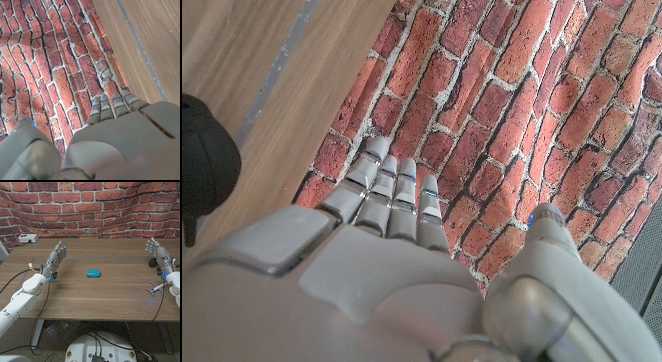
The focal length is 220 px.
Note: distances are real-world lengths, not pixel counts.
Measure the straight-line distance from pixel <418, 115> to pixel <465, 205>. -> ~235 mm
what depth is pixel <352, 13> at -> ~330 mm
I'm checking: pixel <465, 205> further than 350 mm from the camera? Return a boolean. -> true
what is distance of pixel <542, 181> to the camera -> ~607 mm
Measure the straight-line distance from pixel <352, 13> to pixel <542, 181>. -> ~559 mm
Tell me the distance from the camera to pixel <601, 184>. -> ~595 mm
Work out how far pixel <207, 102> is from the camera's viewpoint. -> ~170 mm
